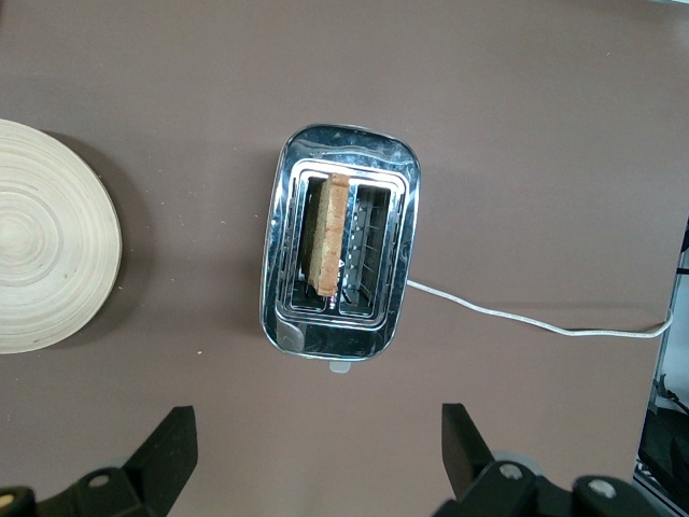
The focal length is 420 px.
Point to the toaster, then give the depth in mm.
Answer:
[341, 339], 448 mm

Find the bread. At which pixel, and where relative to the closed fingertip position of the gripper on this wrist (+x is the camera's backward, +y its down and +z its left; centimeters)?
(326, 241), offset (-22.8, -7.7, 0.8)

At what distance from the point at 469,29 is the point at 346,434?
63.7 cm

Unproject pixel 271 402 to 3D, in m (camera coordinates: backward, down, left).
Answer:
(-0.631, 0.216, 0.114)

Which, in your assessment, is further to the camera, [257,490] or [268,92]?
[257,490]

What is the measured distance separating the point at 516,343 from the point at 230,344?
0.445m

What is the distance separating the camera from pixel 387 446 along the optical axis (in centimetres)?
66.1

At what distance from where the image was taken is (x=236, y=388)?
622 mm

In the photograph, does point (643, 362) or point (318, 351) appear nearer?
point (318, 351)

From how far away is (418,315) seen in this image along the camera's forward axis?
25.22 inches

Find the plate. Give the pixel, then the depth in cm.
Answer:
(43, 264), 56.5 cm

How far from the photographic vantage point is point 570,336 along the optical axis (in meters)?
0.673

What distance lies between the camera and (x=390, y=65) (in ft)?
1.948

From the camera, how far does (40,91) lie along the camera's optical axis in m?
0.548

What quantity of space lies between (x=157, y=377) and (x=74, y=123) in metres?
0.372

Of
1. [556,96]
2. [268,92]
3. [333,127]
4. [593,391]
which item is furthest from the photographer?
[593,391]

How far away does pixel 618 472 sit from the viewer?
0.716 m

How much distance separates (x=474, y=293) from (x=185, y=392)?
0.461 m

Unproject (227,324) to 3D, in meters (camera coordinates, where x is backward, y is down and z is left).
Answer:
(-0.610, 0.095, 0.175)

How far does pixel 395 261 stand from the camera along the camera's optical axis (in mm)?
446
